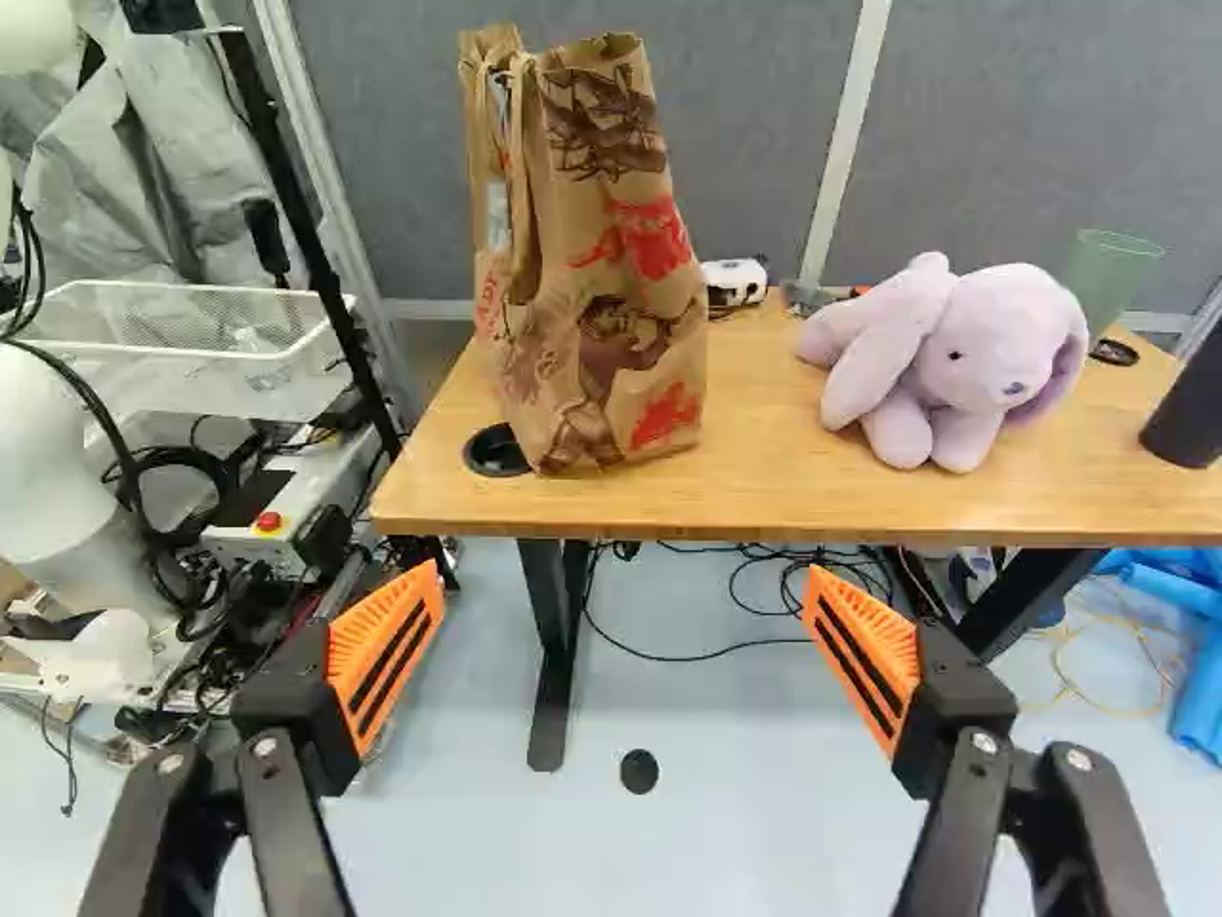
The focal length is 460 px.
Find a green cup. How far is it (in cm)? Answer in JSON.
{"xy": [1106, 279], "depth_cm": 51.7}
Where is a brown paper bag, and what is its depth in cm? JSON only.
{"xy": [615, 289], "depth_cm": 32.6}
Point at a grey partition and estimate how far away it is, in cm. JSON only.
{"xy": [764, 94], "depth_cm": 70.4}
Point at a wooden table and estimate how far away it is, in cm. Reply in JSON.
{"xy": [764, 442], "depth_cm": 49.7}
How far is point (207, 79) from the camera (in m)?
1.070
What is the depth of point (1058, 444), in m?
0.504
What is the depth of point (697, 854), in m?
0.762
